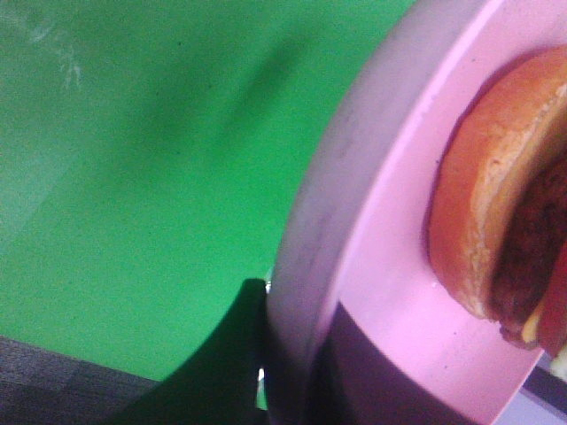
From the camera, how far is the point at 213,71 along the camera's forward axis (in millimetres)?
215

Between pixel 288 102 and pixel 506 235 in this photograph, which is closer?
pixel 506 235

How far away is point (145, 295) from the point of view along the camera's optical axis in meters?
0.23

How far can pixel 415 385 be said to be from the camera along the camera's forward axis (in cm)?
7.4

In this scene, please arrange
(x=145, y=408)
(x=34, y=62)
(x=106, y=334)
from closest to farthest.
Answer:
(x=145, y=408) → (x=34, y=62) → (x=106, y=334)

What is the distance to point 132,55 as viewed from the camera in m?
0.19

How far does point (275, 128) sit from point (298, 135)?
0.62 inches

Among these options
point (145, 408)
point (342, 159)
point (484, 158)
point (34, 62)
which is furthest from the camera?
point (34, 62)

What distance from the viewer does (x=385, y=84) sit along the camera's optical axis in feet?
0.27

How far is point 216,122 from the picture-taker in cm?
22.3

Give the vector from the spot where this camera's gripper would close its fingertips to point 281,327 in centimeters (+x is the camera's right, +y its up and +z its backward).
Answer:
(-0.1, 0.5, 3.1)

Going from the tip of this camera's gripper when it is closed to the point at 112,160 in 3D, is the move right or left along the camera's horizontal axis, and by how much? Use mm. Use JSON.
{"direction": "left", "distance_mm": 77}

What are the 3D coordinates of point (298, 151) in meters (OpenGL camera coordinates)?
(0.008, 0.026, -0.257)

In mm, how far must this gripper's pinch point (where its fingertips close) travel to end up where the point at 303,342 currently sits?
39

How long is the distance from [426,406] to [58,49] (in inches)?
7.10

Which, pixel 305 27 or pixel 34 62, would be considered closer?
pixel 34 62

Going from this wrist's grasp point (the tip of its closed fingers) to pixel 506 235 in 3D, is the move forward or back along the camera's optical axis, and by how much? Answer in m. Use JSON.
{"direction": "forward", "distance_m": 0.025}

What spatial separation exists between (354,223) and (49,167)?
0.16 m

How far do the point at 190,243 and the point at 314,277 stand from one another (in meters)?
0.16

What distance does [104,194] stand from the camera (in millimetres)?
203

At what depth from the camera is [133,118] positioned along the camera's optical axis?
0.20 meters

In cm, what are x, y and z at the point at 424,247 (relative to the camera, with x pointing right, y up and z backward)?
(5.1, -1.9, -16.2)

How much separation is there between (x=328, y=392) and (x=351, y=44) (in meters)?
0.22

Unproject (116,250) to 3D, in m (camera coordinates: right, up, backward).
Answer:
(-0.080, -0.026, -0.213)

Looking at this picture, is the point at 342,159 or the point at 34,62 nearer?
the point at 342,159

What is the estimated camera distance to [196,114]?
0.22 m

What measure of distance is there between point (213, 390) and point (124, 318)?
176 mm
